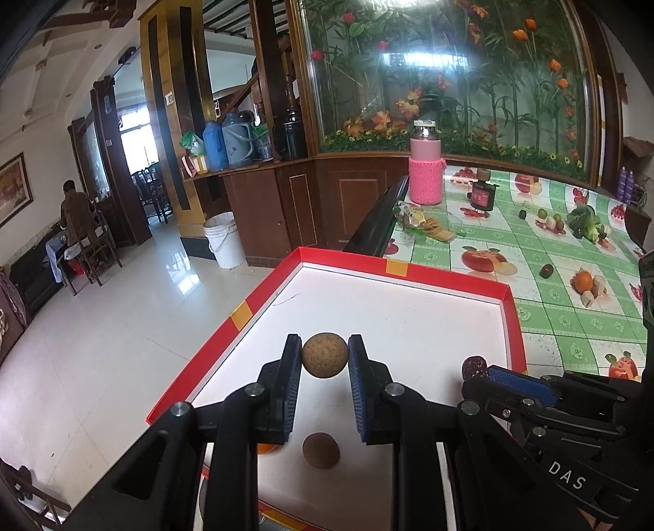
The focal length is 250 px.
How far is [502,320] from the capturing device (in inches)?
8.54

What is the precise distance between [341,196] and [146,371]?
1.54 m

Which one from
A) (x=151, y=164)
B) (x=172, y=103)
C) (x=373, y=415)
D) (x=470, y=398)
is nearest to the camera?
(x=373, y=415)

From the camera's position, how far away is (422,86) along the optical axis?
0.97 metres

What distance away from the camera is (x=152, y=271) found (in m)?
2.03

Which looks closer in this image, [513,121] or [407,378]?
[407,378]

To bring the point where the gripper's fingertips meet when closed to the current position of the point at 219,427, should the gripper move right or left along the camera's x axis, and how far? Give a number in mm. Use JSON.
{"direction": "left", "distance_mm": 29}

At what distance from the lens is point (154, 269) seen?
2056 mm

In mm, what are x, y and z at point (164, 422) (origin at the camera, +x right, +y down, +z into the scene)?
(-48, 44, 55)

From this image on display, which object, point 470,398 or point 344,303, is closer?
point 470,398

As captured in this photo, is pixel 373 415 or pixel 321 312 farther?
pixel 321 312

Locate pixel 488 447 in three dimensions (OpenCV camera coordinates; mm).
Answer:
(47, 49, 48)

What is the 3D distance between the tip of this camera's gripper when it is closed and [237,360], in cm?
12.1

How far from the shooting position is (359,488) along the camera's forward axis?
0.387ft

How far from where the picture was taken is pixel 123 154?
221.0cm

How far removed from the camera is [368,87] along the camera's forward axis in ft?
3.54

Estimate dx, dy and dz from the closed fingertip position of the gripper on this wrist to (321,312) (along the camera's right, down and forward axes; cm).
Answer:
(-0.3, 0.2, 12.6)

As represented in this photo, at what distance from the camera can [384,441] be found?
63mm

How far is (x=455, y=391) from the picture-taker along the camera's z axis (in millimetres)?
167

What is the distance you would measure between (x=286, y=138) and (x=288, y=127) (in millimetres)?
71

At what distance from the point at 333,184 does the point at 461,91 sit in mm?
947

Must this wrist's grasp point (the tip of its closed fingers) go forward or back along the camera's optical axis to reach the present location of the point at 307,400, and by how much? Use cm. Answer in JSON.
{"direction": "forward", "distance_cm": 4.6}

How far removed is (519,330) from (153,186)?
14.313 feet

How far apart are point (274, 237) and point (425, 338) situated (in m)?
1.50

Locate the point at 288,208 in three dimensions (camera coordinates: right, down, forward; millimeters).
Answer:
(-218, -409, 1486)

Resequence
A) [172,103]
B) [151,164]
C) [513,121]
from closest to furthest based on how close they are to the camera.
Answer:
[513,121], [172,103], [151,164]

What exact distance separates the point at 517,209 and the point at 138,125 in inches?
207.03
